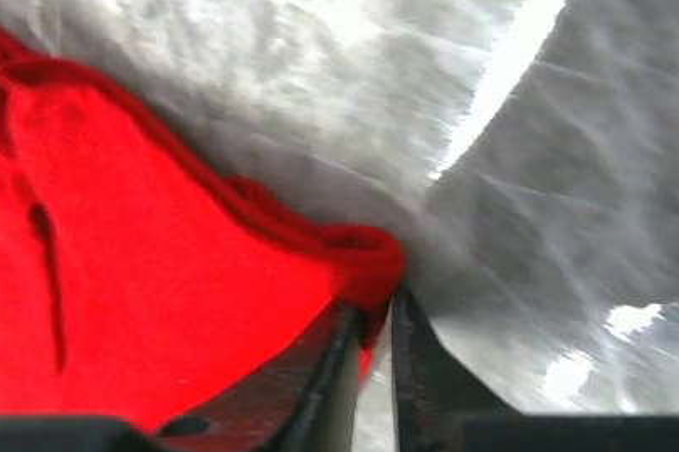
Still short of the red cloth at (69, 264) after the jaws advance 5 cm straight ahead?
no
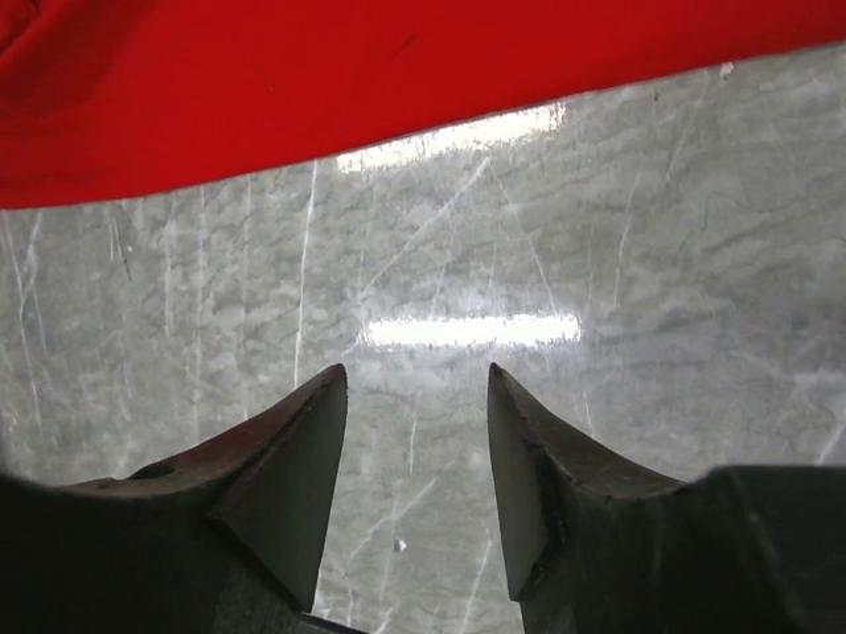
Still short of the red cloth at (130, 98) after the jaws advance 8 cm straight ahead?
yes
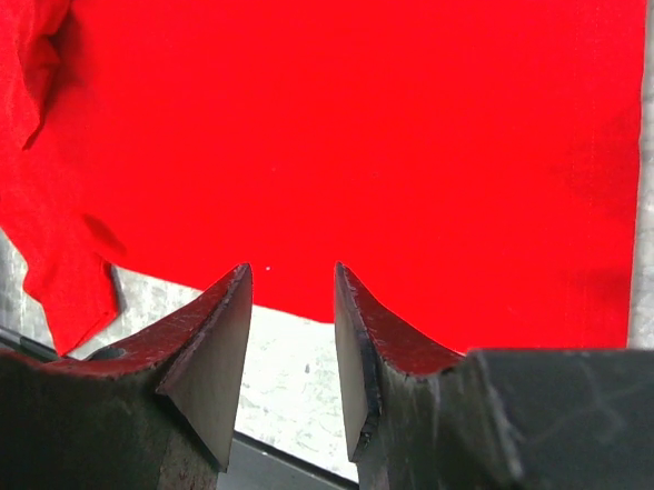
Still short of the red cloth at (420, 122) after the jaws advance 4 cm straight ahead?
yes
